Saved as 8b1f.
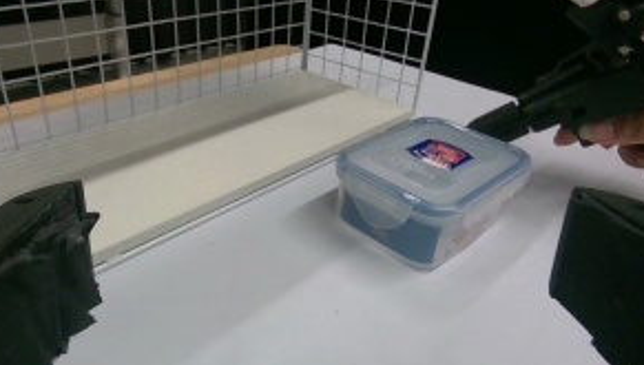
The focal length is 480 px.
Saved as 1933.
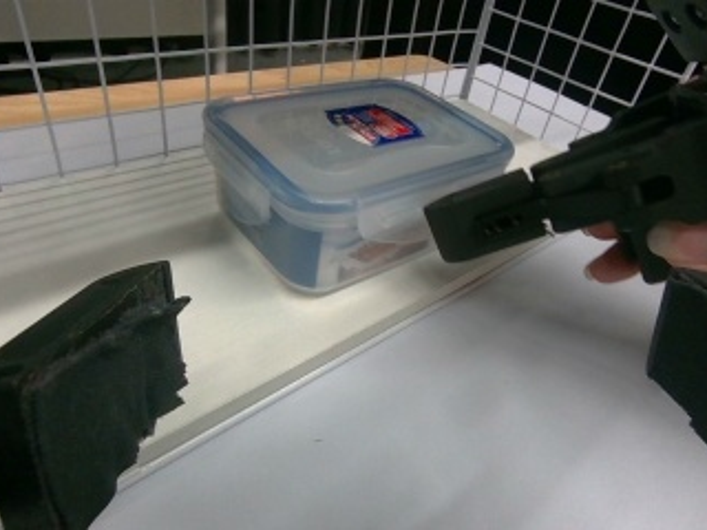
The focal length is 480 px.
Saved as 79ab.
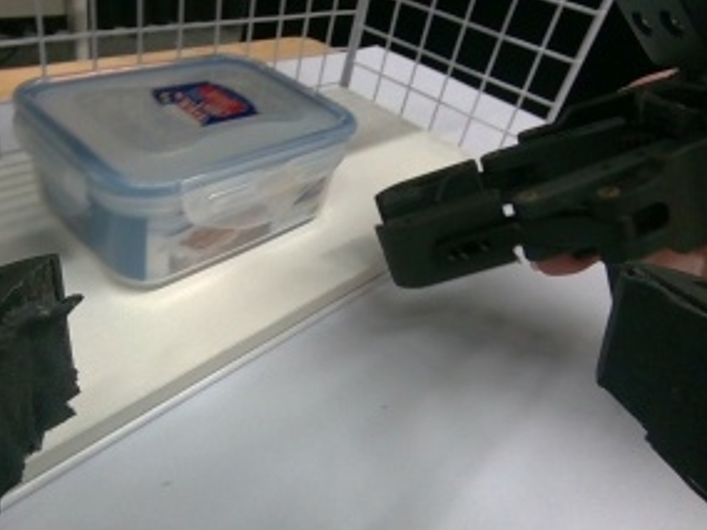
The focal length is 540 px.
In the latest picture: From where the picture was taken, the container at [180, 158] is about 17.9 cm away.
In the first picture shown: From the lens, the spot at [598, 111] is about 32.6 cm away.
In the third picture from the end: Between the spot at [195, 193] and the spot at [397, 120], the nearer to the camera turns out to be the spot at [195, 193].
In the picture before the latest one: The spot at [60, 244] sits 19.8 cm from the camera.
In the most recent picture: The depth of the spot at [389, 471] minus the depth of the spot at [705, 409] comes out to 10.3 cm.
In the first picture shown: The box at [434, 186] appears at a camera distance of 29.3 cm.
